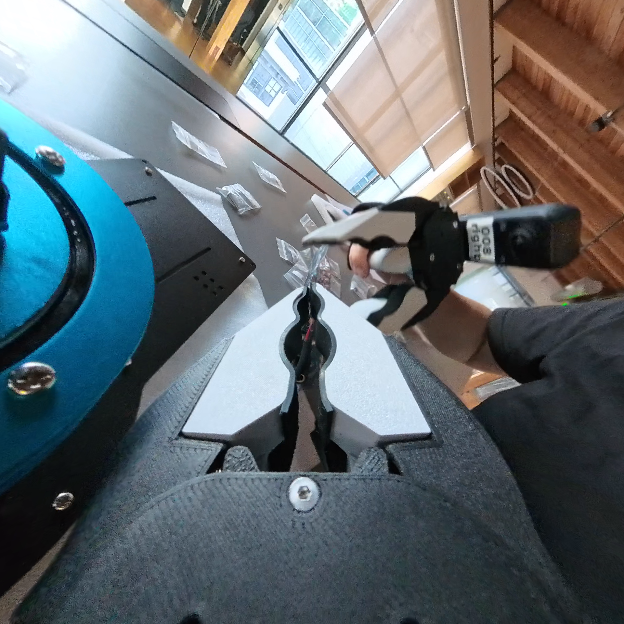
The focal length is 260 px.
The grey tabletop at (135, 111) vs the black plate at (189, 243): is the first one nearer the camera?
No.

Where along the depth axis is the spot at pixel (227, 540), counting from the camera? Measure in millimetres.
That's 45mm.

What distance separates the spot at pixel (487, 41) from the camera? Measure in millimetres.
Close to 3506mm.

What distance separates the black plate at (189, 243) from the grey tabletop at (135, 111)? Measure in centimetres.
Roughly 18.2cm in a straight line.

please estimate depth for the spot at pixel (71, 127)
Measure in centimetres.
It's about 18.7cm away.

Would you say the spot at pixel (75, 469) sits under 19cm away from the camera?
Yes.

